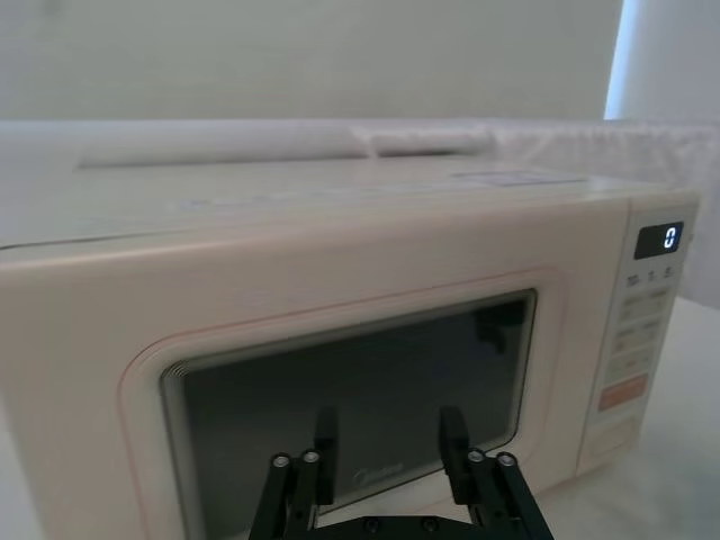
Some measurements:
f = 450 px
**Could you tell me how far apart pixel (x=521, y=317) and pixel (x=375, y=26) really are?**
46.3cm

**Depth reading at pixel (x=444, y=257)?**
23.7cm

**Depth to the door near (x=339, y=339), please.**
23.0cm

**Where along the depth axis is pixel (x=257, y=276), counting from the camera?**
19.3cm

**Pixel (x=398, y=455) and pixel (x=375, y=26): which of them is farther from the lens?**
pixel (x=375, y=26)

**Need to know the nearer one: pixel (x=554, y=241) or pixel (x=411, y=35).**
pixel (x=554, y=241)

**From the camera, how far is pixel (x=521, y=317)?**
28.6cm

